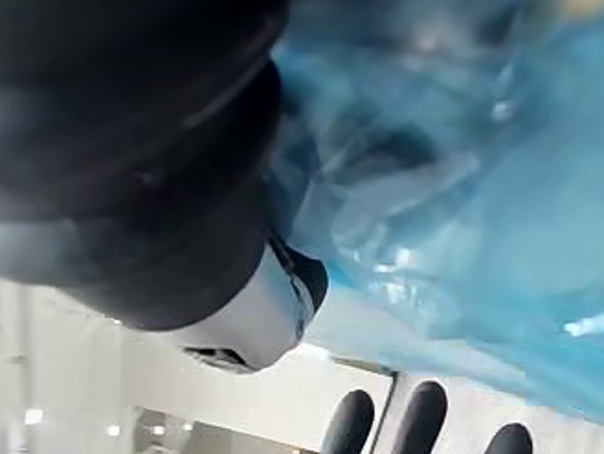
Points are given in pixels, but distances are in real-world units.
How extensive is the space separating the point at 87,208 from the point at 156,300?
0.018 m

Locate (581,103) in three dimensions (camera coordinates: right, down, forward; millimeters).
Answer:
(37, -16, 71)

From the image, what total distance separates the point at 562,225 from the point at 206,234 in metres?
0.051

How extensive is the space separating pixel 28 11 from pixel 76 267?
0.027m

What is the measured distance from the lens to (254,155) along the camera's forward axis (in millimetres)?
60

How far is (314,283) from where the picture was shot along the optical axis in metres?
0.096

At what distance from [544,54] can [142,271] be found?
0.181 feet

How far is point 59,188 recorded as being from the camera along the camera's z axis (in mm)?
50

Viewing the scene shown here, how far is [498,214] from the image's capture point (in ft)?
0.263

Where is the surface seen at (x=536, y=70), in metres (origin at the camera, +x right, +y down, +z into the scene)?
(0.030, -0.020, 0.070)

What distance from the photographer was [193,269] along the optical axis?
6.6cm

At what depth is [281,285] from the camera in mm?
84

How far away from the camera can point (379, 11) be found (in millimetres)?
66

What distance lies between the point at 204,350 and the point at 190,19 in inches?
2.11

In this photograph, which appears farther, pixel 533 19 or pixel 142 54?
pixel 533 19

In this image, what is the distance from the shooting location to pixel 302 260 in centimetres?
9.1

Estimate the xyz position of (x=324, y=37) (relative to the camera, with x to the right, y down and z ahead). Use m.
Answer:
(0.003, -0.023, 0.069)

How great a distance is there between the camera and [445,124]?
0.249 feet

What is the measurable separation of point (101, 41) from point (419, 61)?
0.137 ft
